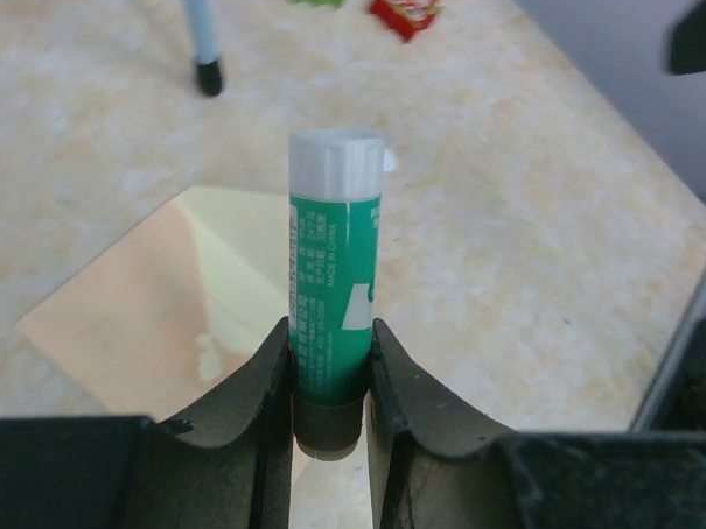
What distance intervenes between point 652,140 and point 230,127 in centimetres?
52.7

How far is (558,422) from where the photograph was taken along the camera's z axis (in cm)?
36.0

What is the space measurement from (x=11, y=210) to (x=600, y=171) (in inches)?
19.56

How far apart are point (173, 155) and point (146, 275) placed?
3.33 inches

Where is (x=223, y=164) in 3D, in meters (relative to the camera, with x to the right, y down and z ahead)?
(-0.086, -0.066, 0.330)

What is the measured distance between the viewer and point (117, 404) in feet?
0.813

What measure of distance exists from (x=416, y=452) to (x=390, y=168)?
1.112 feet

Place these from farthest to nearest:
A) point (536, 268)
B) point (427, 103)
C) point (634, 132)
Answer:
1. point (634, 132)
2. point (427, 103)
3. point (536, 268)

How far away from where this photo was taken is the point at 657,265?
48.2cm

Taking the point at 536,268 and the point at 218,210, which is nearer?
the point at 218,210

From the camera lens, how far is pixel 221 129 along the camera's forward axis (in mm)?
341

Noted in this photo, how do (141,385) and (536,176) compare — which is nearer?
(141,385)

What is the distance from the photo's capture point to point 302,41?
40.7 centimetres

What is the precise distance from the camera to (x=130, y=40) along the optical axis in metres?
0.339

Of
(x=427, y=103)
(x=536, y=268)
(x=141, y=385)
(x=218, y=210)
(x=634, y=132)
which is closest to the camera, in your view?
(x=141, y=385)

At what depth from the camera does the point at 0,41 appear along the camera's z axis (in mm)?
299

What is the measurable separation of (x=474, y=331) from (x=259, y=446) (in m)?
0.308

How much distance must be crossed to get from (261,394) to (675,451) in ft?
0.229

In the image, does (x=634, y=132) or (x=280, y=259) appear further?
(x=634, y=132)

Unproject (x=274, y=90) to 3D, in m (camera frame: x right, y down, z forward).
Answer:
(-0.059, -0.131, 0.375)

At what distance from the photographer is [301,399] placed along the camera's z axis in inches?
4.58

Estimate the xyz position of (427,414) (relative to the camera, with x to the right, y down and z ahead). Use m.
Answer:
(0.012, 0.025, 0.085)

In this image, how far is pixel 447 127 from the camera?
43.8cm
